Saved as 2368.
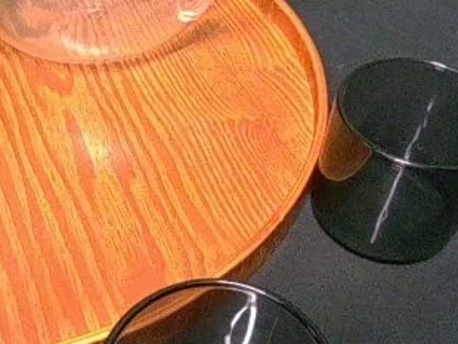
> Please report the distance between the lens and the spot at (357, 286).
23.9 cm.
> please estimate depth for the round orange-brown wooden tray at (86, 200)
25.8 cm.
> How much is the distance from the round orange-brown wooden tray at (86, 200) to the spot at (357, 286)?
12.3 cm.
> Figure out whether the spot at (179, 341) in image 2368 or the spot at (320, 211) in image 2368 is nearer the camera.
The spot at (179, 341) in image 2368.
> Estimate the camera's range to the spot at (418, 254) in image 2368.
24.4 cm.
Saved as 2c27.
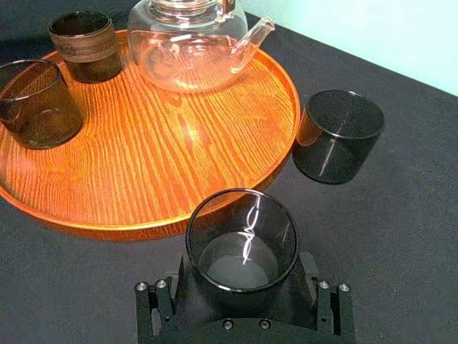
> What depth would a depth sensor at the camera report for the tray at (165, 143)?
28.3 cm.
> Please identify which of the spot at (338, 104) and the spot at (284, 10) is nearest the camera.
The spot at (338, 104).
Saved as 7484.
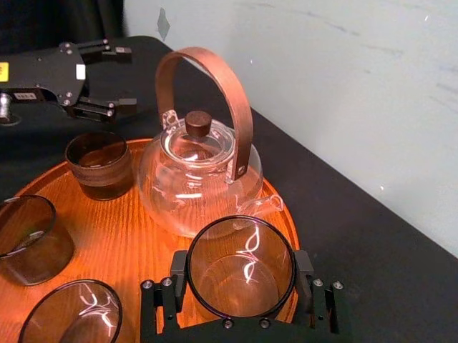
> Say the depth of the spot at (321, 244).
32.6 cm.
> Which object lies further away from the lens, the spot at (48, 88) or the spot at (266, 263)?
The spot at (48, 88).
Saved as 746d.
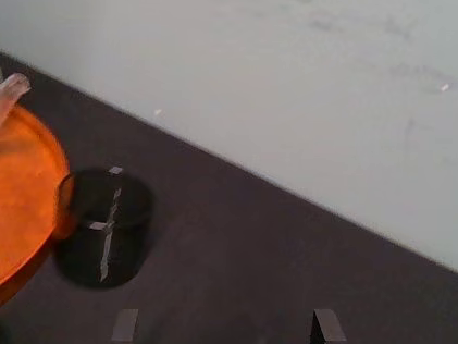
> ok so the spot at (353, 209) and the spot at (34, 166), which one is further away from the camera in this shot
The spot at (353, 209).
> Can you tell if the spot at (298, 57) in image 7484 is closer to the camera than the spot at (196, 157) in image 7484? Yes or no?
No.
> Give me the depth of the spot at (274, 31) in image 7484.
41.9 cm.
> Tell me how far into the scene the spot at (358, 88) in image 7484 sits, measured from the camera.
34.6 cm.
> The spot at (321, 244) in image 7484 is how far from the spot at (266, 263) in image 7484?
15.1 cm.
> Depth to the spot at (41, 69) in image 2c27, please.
27.7 cm.
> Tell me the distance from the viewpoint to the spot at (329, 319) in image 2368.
22.7 cm.
